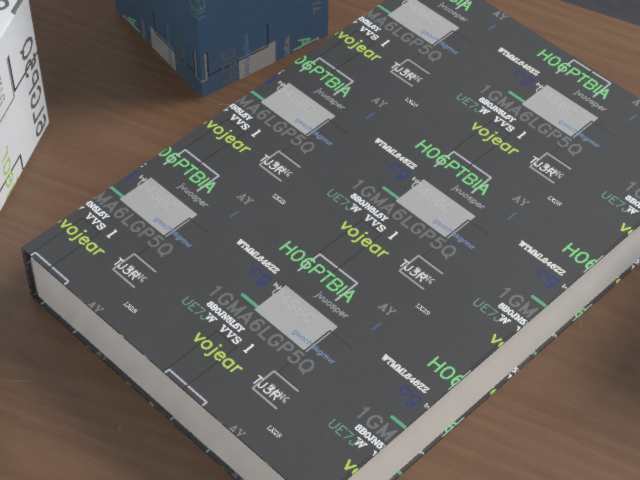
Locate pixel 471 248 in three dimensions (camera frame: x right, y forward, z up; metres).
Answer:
(0.058, 0.610, -0.003)

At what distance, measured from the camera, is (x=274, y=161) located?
2.093 feet

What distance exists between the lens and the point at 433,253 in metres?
0.61

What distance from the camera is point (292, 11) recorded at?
70.4 cm

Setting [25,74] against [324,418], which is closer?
[324,418]

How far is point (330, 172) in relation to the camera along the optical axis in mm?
634

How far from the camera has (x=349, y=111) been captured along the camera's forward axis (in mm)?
657

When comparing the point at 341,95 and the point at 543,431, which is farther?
the point at 341,95

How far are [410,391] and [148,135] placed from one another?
0.19 m

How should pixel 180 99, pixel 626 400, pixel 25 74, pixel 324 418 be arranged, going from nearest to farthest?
pixel 324 418 → pixel 626 400 → pixel 25 74 → pixel 180 99

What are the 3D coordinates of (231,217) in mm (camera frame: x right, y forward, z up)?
(-35, 618, 9)

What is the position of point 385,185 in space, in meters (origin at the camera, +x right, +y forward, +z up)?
(0.026, 0.630, 0.022)

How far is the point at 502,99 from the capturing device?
0.66 metres

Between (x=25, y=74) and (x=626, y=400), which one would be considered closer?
(x=626, y=400)

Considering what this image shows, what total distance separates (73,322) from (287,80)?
138mm

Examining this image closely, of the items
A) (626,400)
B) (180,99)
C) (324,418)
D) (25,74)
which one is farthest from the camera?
(180,99)

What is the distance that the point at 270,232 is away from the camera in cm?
61.4

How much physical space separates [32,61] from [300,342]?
0.581 ft

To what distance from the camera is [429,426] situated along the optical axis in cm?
57.8

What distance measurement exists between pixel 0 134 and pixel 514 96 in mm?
213

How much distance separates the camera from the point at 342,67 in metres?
0.67

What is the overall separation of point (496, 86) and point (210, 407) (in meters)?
0.20
